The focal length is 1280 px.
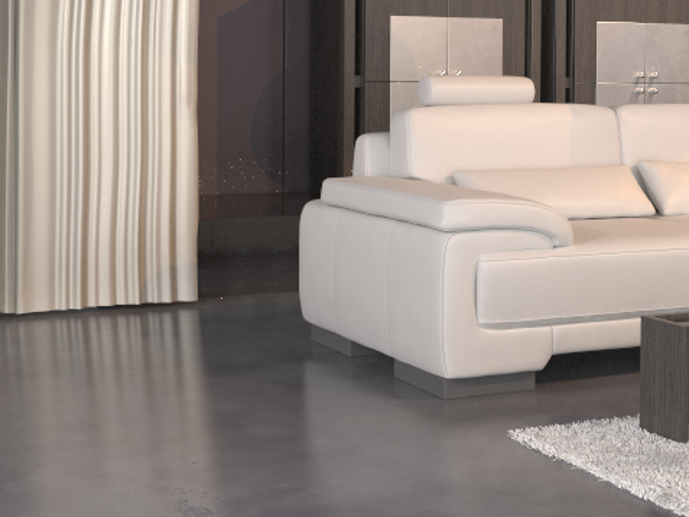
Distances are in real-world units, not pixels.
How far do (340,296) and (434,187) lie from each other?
20.1 inches

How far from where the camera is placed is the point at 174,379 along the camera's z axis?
3622mm

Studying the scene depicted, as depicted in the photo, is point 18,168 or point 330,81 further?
point 330,81

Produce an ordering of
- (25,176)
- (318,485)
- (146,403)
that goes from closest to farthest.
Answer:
(318,485) < (146,403) < (25,176)

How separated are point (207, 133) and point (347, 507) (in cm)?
361

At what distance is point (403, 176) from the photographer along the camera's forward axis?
4046 mm

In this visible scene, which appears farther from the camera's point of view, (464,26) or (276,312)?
(464,26)

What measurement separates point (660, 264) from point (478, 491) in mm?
1200

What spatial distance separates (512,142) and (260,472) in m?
1.76

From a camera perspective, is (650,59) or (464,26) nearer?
(464,26)

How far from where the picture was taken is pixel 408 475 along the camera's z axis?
2.78 metres

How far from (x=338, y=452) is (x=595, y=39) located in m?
3.95

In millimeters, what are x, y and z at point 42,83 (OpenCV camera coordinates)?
(-1064, -615, 4442)

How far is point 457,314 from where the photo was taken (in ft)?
11.1

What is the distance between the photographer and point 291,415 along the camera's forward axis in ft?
10.7

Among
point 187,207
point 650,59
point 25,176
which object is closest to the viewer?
point 25,176

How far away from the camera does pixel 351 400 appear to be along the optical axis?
11.2 ft

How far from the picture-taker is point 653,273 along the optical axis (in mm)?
3606

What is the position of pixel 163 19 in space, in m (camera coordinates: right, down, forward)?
(-0.66, -0.87, 4.61)

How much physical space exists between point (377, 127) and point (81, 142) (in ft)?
5.76

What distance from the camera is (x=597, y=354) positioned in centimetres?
402

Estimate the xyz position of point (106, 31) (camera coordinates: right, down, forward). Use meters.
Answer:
(-0.86, -0.82, 4.53)

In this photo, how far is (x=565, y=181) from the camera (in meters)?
4.10
